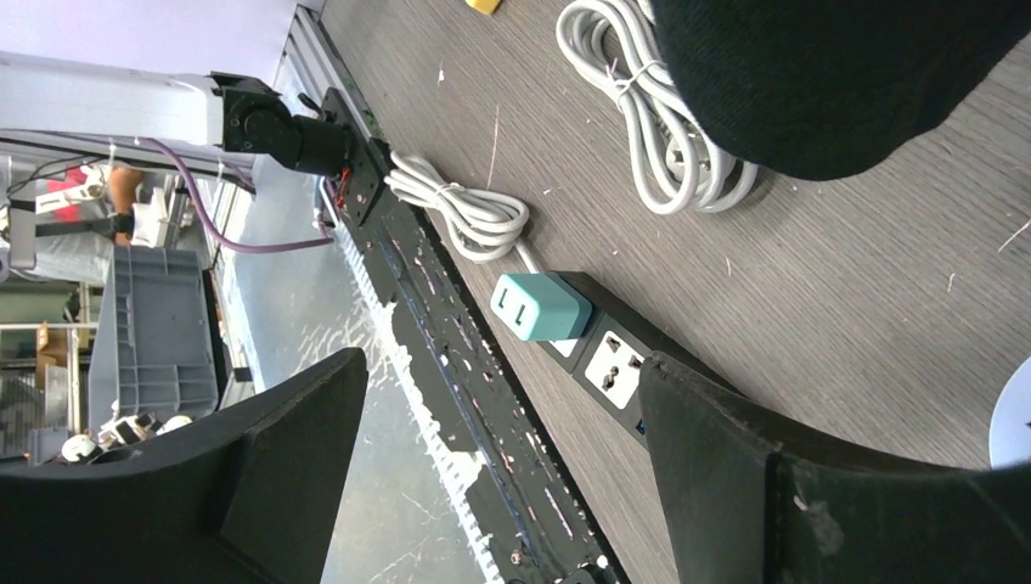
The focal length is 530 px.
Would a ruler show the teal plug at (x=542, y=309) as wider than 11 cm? nope
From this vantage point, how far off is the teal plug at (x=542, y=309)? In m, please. 0.286 m
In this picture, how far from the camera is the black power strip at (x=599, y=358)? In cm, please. 31.0 cm
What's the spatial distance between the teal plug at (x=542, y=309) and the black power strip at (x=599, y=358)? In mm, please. 52 mm
